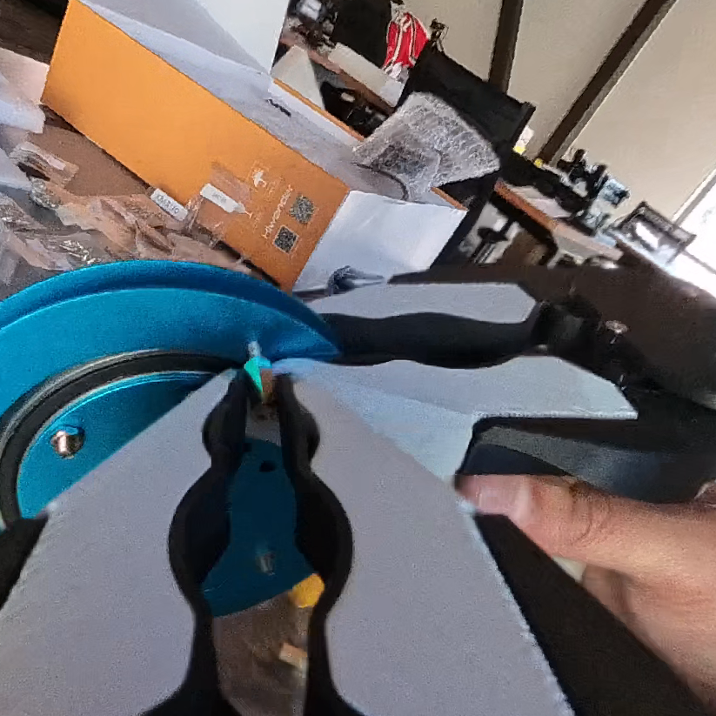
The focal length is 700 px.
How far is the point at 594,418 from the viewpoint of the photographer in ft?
0.54

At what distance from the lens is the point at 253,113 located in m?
0.70

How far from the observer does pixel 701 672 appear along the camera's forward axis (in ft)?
0.66

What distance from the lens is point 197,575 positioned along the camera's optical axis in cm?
9.2

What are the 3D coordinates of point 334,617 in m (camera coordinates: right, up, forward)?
(-0.003, -0.030, 0.077)

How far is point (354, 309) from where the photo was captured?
0.619 ft

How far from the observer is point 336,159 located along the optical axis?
724 millimetres

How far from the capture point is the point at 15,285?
33.8 cm

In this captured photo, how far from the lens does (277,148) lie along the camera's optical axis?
1.714 ft

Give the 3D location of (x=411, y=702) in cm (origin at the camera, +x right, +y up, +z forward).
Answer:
(0.5, -3.5, 6.8)

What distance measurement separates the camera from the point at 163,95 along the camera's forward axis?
550 mm
